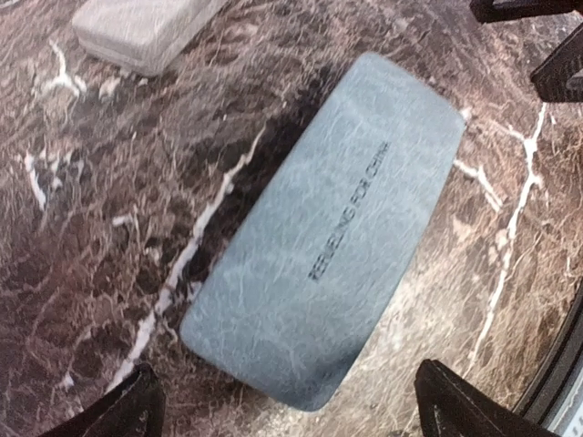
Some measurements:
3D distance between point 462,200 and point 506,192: 42 mm
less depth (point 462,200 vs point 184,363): Point 184,363
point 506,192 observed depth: 169 mm
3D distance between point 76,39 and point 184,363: 217 mm
